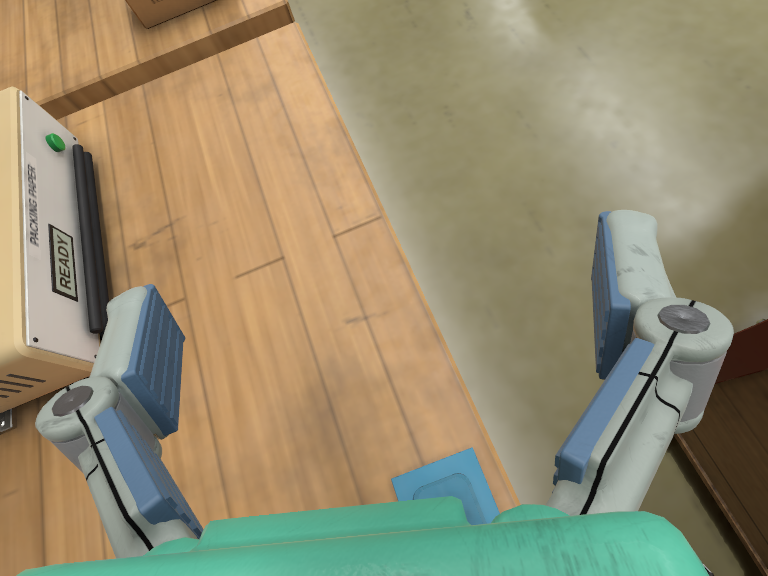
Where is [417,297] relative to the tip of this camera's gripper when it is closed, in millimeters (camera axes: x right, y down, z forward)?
(39, 12, 322)

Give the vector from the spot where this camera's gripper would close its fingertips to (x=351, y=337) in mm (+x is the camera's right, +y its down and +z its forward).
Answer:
(-31, 54, 316)

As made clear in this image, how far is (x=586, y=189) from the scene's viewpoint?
4.654 ft

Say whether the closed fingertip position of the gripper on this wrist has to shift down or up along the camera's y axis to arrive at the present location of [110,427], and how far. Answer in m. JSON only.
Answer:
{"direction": "down", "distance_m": 0.029}

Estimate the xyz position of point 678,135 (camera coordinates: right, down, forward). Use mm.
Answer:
(1006, -521, 1443)

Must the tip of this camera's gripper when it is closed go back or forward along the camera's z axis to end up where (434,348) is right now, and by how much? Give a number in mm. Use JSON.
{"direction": "forward", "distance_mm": 299}

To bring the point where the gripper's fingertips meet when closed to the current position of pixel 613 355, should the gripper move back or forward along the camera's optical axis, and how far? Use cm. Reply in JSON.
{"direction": "back", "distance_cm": 3.6}

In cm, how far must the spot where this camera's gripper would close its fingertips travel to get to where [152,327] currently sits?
6.1

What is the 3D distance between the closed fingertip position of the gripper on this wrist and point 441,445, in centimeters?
30.9

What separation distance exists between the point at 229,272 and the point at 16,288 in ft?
0.629

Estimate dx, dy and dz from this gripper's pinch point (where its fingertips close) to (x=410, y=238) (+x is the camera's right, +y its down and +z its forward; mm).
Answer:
(94, -167, 1320)

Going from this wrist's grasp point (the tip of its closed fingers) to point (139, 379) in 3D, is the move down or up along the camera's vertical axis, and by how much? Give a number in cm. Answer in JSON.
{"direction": "down", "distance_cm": 2.3}

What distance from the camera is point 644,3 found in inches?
66.19

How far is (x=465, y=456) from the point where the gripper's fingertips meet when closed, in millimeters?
309

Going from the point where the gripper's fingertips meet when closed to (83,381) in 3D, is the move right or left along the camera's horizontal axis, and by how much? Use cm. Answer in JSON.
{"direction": "left", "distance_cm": 6.2}

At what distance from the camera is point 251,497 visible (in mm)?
400

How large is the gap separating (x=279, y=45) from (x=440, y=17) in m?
1.493

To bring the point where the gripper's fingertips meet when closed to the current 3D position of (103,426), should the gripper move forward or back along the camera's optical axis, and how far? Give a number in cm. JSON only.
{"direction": "back", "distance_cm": 4.5}

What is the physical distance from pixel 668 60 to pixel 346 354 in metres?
1.813

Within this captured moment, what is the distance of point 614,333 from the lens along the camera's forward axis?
0.088m
